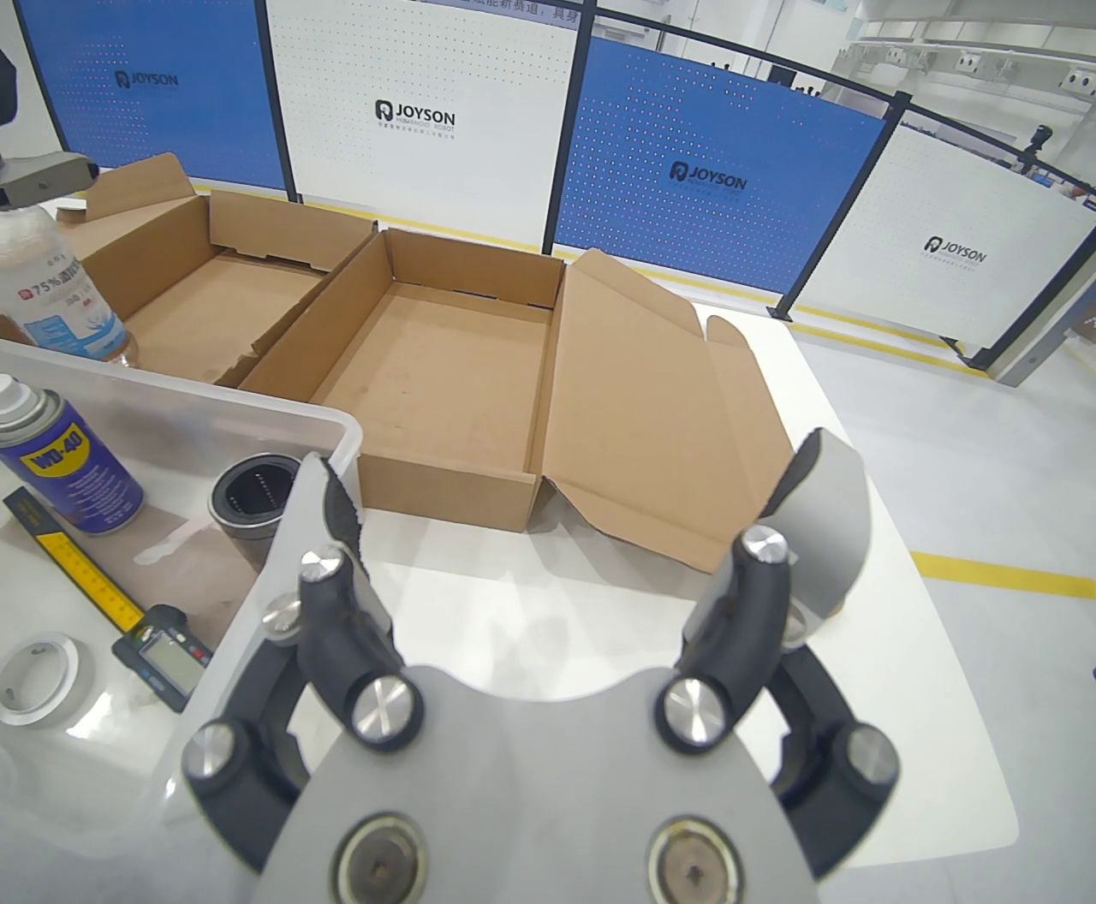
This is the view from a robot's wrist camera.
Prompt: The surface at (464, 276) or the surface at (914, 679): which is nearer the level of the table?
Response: surface at (914, 679)

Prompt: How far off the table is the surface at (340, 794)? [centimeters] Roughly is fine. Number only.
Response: 21

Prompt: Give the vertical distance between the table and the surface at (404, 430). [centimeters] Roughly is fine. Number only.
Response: 0

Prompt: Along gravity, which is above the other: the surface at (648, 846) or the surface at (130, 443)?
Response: surface at (648, 846)

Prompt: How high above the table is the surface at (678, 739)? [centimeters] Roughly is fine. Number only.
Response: 21

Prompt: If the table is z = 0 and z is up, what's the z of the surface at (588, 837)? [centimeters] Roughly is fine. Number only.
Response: 21

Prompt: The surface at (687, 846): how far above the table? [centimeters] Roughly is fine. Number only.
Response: 21

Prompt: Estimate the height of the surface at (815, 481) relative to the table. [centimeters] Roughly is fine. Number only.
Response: 22

